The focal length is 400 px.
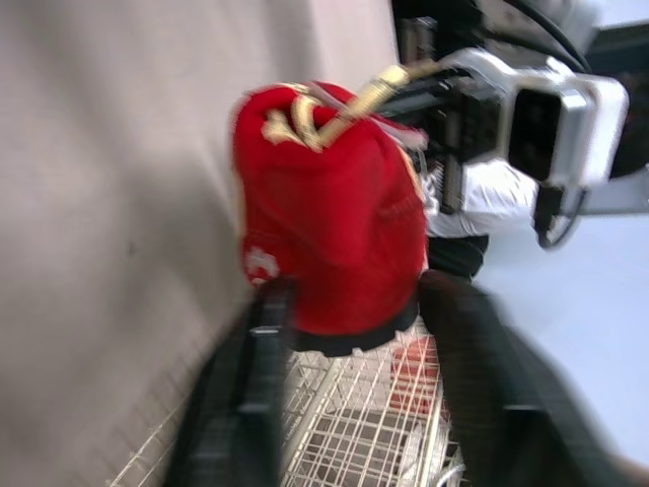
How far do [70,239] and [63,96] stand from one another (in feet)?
0.222

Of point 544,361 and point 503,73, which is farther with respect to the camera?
point 503,73

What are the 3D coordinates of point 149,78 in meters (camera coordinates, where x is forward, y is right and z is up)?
(0.227, -0.100, 0.097)

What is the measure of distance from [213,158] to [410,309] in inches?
8.12

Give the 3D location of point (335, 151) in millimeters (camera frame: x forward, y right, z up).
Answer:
(96, 3, 23)

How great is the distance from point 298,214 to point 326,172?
1.3cm

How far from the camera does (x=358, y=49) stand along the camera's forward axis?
48.8 cm

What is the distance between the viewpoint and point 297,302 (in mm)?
106

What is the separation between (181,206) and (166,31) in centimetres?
10.5

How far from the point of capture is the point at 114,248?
0.687ft

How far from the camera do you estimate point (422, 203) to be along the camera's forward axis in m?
0.105

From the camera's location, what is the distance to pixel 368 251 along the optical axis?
0.101 metres

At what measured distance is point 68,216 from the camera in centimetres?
18.9

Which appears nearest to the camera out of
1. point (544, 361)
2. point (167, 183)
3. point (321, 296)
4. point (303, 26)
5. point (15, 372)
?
point (544, 361)

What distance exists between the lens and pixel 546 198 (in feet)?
0.673

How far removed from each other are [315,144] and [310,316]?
1.77 inches

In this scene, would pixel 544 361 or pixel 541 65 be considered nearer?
pixel 544 361

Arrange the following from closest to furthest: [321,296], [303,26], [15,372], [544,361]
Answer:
[544,361] < [321,296] < [15,372] < [303,26]

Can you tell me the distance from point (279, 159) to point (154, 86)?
0.564 feet

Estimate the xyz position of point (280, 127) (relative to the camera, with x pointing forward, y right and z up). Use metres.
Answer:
(0.107, -0.012, 0.032)

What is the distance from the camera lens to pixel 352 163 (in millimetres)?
93

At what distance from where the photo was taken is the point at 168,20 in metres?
0.238
